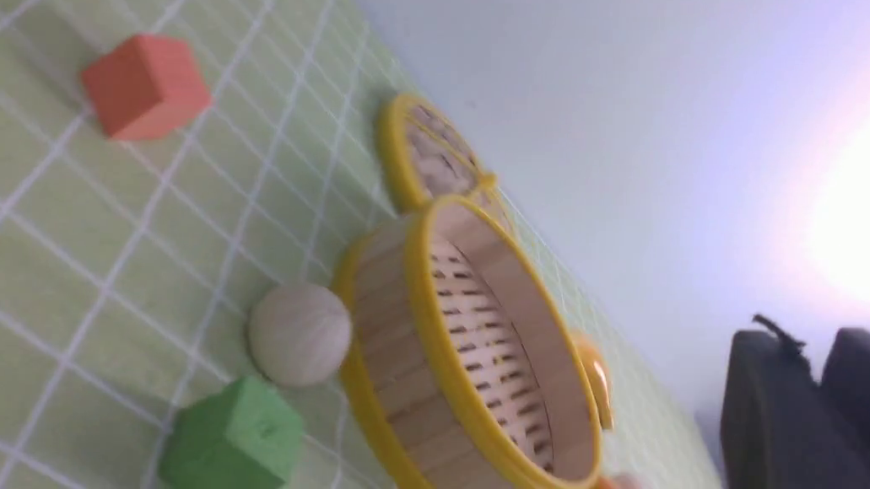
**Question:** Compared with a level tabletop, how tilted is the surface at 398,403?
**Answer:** Approximately 89°.

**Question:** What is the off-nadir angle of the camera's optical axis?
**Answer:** Approximately 68°.

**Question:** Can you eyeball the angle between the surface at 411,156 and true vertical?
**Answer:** Approximately 81°.

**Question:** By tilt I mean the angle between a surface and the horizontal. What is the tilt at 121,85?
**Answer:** Approximately 89°.

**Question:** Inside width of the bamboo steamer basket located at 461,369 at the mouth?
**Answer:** Approximately 21.5 cm.

